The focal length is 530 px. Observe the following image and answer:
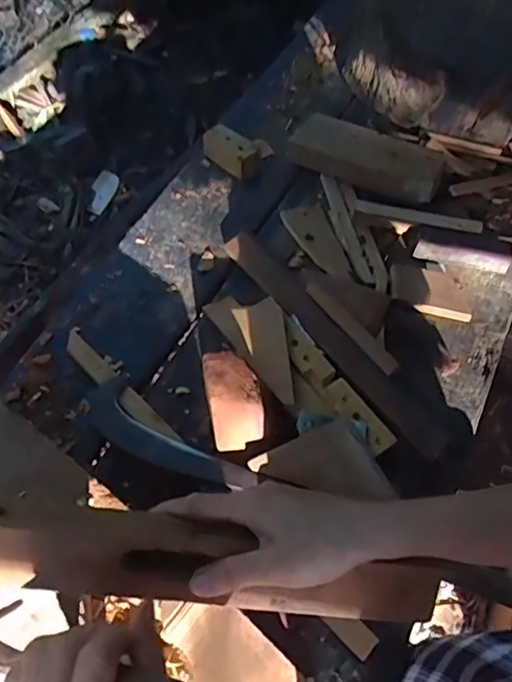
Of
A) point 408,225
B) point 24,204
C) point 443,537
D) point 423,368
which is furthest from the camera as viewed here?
point 24,204

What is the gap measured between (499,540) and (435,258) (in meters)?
0.669

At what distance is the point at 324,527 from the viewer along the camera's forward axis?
0.357 metres

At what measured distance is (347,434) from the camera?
0.712 meters

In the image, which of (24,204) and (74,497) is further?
(24,204)

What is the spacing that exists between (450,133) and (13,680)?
1058mm

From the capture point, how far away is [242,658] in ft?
1.747

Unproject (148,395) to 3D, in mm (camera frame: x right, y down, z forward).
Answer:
(-155, 78, 763)

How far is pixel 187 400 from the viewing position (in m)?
0.767

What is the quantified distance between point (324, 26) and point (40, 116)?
113.7cm

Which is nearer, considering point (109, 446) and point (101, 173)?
point (109, 446)

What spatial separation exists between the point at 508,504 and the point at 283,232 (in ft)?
2.265

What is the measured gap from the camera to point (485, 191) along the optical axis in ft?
3.250

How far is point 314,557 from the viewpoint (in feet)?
1.125

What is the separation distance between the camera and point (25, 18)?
2242 mm

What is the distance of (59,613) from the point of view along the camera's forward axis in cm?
40.2

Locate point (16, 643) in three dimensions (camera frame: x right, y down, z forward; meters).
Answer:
(-0.175, 0.221, 0.387)

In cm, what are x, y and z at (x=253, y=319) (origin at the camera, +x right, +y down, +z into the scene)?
(-0.4, -3.2, 79.4)

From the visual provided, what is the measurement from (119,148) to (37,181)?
0.293 metres

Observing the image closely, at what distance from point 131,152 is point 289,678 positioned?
1624mm

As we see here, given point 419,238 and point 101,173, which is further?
point 101,173

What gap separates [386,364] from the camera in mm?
788

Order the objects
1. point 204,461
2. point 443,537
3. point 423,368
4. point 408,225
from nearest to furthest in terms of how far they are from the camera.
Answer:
1. point 443,537
2. point 204,461
3. point 423,368
4. point 408,225
